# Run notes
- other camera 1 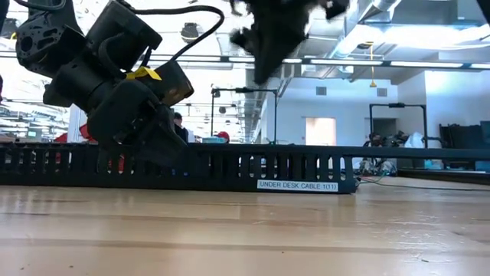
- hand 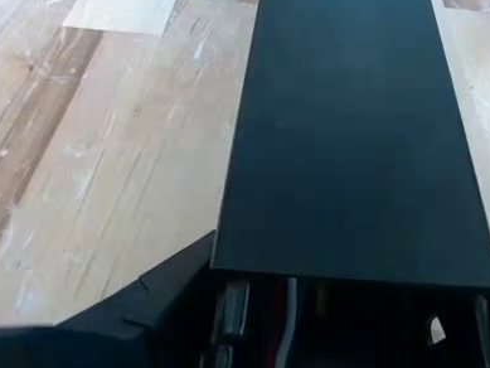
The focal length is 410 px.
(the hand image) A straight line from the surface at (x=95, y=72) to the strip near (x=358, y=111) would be 4.5 inches long.
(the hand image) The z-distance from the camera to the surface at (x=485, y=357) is 2.7 inches.
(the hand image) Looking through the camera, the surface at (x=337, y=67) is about 3.8 inches away.
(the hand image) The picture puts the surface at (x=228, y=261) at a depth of 2.8 inches.
